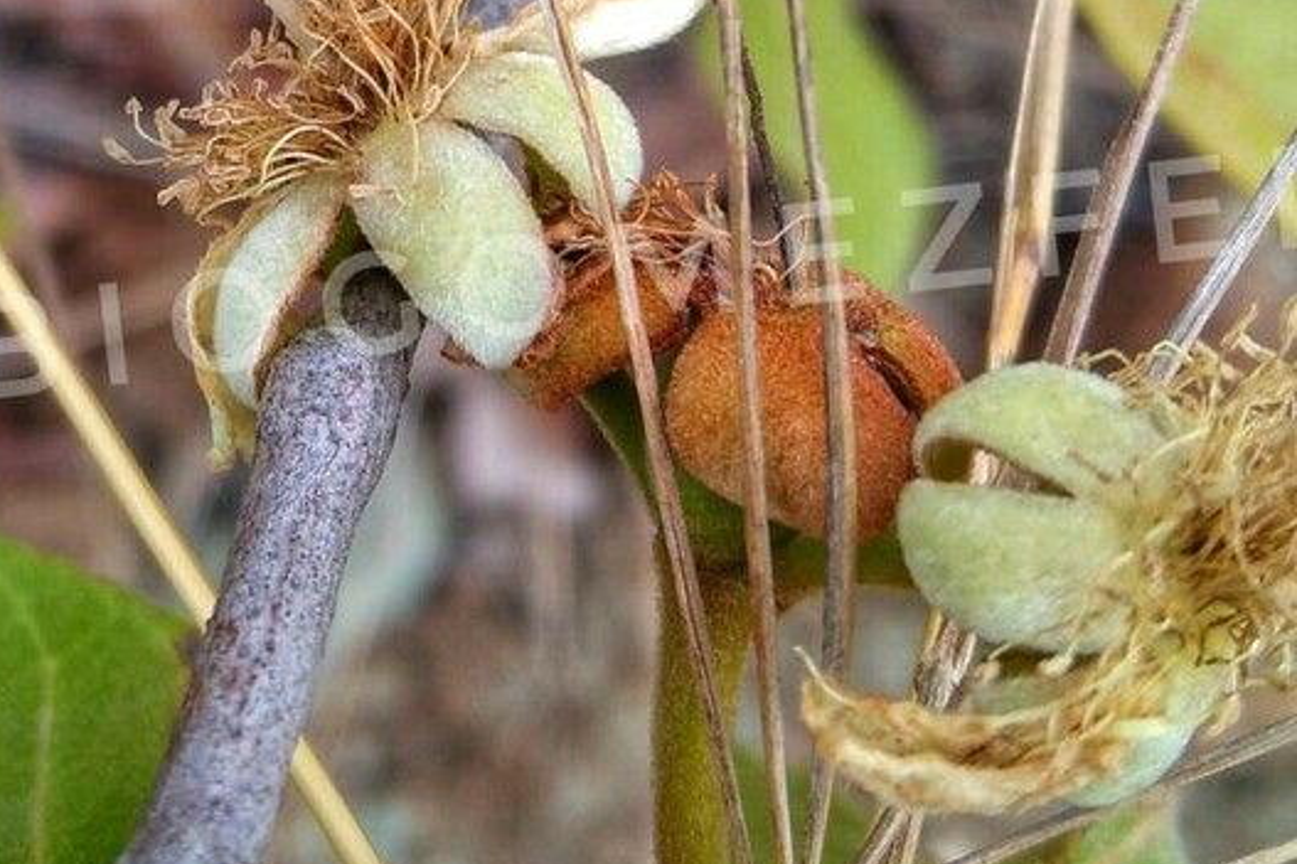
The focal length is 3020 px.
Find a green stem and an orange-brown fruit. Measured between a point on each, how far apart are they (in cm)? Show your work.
Green stem: at (697, 806), depth ≈ 14.4 cm
Orange-brown fruit: at (801, 404), depth ≈ 13.3 cm
Offset in the image plane ≈ 2.0 cm
Depth offset = 14.4 - 13.3 = 1.1 cm
Distance = √(offset in the image plane² + depth offset²) = √(2.0² + 1.1²) = 2.3 cm
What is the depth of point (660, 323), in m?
0.14
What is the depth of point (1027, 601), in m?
0.12
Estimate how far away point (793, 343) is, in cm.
13.6
